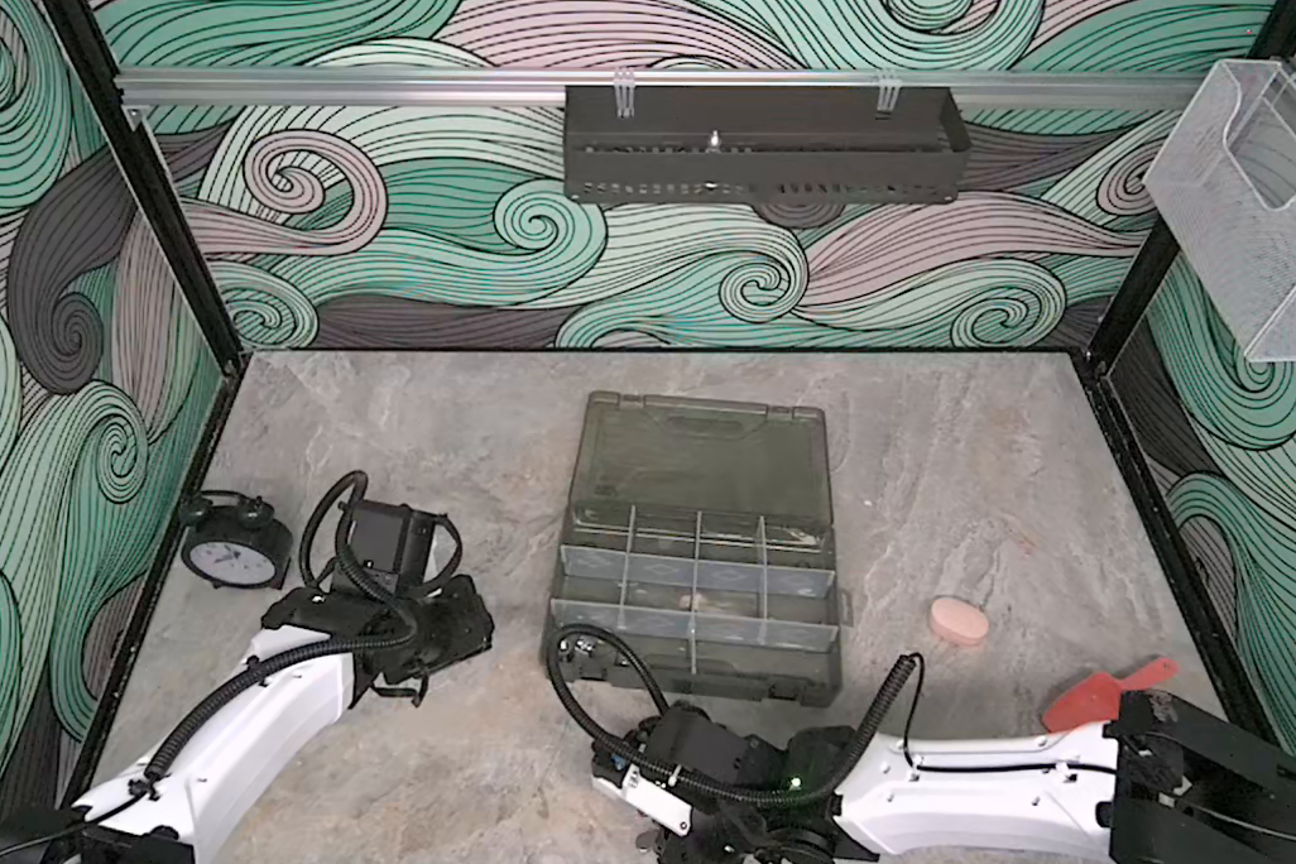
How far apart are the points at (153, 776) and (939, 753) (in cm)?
43.8
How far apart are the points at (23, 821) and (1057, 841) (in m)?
0.52
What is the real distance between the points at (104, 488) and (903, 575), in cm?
87.7
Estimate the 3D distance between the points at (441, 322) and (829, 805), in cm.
83.6
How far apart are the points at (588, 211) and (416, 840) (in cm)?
71.8
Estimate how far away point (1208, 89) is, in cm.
91.7
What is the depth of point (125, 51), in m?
0.95
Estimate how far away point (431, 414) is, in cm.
117.4
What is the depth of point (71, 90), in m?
0.93
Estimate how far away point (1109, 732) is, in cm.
48.1
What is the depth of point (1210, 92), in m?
0.91
